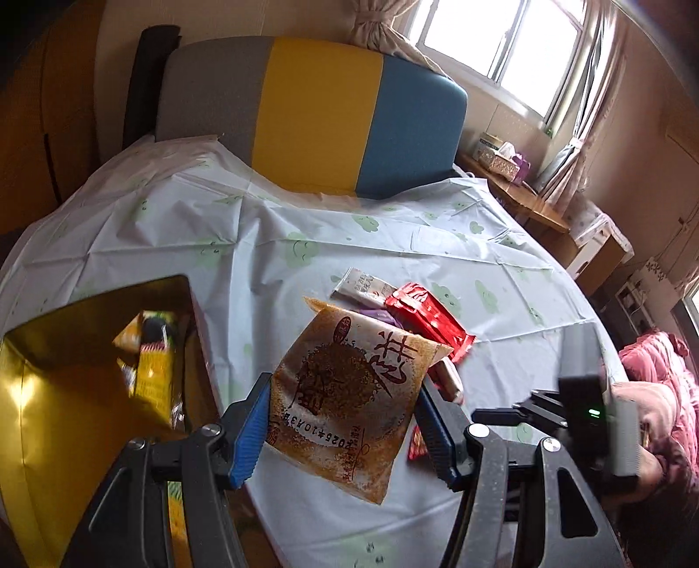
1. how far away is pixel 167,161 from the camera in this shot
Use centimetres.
46.2cm
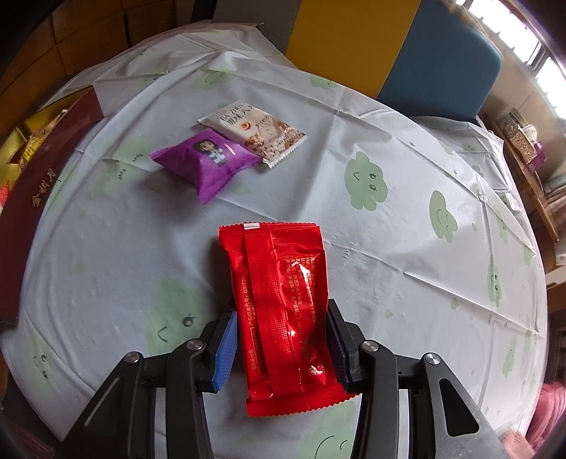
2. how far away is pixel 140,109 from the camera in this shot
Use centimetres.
17.6cm
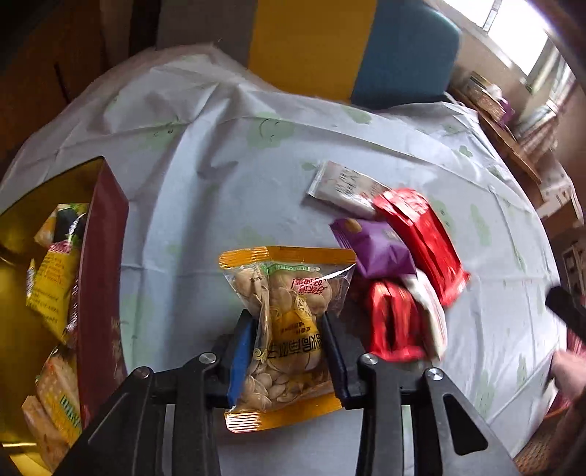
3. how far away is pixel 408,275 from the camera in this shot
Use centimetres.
13.4cm
